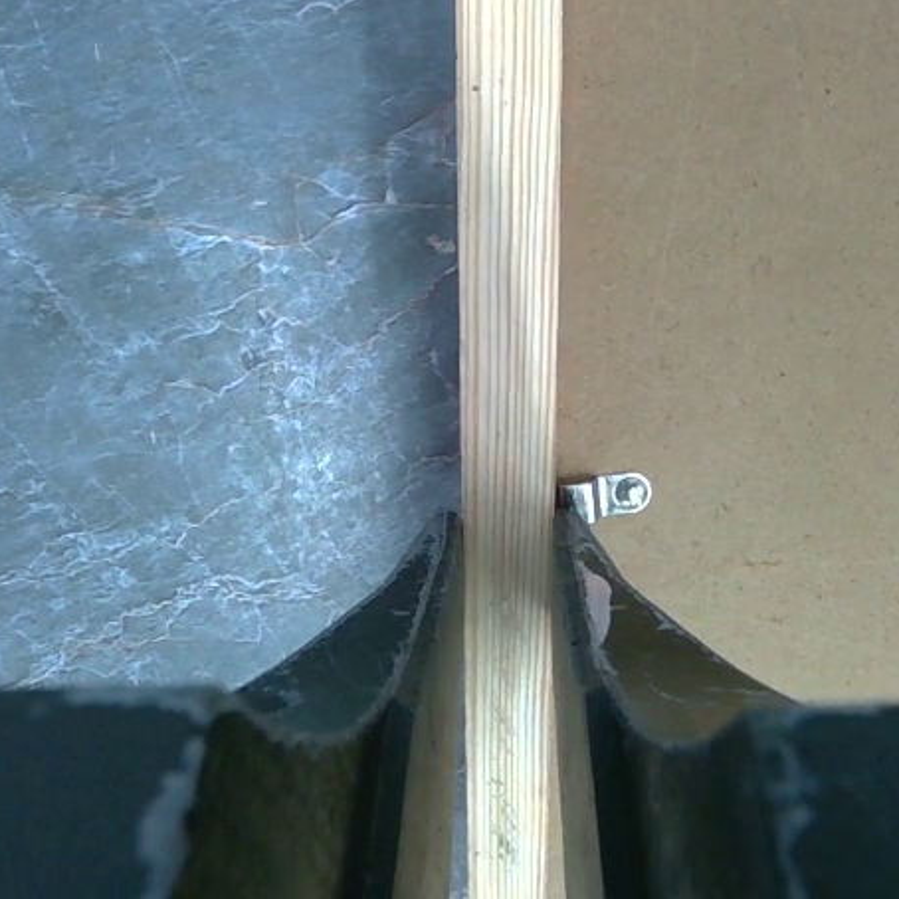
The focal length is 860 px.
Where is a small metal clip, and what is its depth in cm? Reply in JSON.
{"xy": [612, 494], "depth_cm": 15.8}
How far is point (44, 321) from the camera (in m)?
0.147
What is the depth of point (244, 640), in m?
0.166
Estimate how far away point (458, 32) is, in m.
0.130
